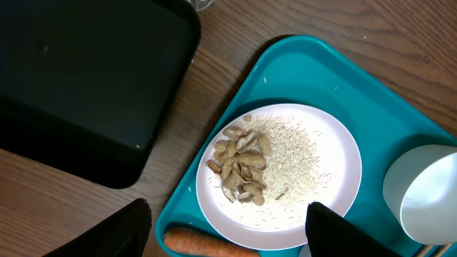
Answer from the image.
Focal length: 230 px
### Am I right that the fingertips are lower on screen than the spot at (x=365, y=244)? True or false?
False.

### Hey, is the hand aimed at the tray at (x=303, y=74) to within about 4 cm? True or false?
False.

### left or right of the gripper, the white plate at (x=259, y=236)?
right

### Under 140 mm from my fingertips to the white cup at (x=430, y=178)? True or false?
False.

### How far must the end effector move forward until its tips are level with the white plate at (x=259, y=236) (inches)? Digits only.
5.2

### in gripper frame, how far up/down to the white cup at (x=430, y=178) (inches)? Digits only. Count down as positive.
4.4

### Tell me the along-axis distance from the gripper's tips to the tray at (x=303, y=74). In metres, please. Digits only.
0.172

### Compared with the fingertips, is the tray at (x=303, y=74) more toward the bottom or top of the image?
Top.

